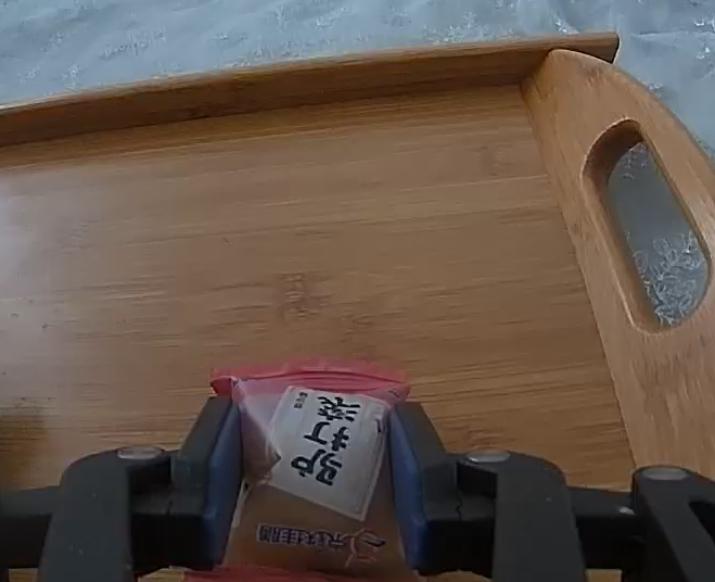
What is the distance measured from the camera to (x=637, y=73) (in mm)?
305

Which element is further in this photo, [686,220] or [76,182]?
[76,182]

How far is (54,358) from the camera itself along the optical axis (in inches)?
8.92

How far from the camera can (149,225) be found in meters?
0.27

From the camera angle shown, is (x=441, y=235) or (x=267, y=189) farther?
(x=267, y=189)

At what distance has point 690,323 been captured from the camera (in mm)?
180

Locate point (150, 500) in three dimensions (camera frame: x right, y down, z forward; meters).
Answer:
(-0.025, 0.026, 0.094)

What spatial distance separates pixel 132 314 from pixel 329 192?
0.08 metres

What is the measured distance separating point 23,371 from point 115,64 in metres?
0.23

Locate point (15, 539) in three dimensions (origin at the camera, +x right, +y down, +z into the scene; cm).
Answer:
(-3.9, 2.9, 8.4)

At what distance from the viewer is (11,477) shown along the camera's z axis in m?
0.19

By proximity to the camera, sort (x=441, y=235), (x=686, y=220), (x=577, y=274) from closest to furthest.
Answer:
(x=686, y=220) < (x=577, y=274) < (x=441, y=235)

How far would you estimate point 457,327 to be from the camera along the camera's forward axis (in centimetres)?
21.7

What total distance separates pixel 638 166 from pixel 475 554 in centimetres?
18.6

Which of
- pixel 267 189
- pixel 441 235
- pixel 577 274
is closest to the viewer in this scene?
pixel 577 274

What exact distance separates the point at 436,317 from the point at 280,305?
0.149ft

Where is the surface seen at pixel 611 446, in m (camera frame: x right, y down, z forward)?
(0.059, 0.037, 0.180)

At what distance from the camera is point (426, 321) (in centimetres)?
22.1

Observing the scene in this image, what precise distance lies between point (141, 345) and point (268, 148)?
107mm

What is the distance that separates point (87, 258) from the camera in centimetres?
26.2

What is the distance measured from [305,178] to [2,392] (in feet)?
0.42

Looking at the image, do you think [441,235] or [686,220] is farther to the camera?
[441,235]

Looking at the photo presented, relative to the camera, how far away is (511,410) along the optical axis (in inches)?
7.60
